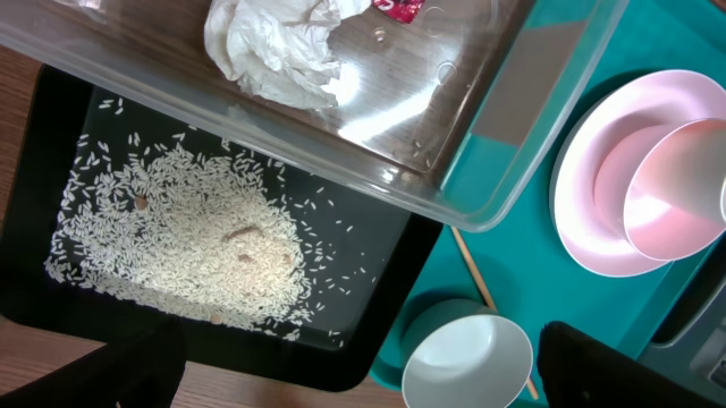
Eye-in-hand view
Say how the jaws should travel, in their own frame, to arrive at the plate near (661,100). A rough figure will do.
right 10 in, up 1 in, forward 10 in

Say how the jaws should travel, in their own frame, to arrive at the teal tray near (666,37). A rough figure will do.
right 10 in, up 3 in, forward 11 in

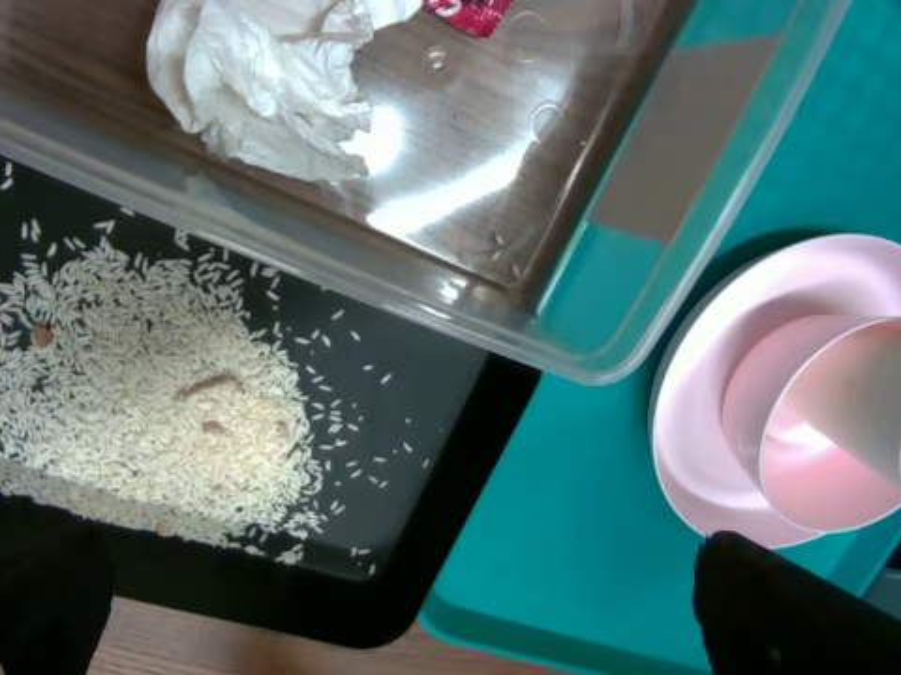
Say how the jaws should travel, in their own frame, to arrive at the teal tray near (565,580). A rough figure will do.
right 4 in, down 9 in, forward 8 in

